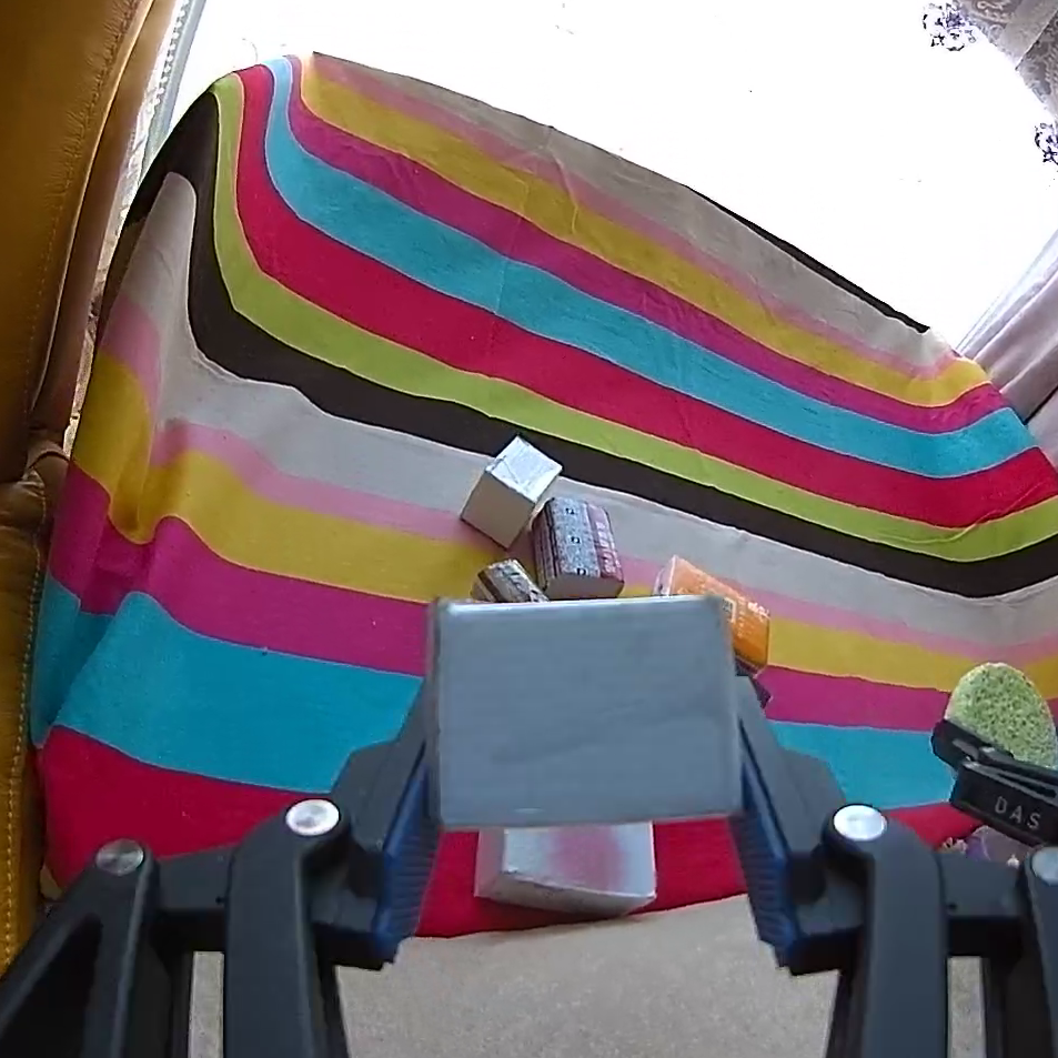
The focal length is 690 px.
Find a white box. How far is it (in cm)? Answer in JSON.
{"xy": [514, 485], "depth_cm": 35.7}
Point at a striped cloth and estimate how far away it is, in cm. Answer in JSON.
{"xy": [366, 280], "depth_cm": 45.6}
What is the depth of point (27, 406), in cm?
23.6
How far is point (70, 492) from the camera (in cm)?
21.2
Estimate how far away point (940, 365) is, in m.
0.775
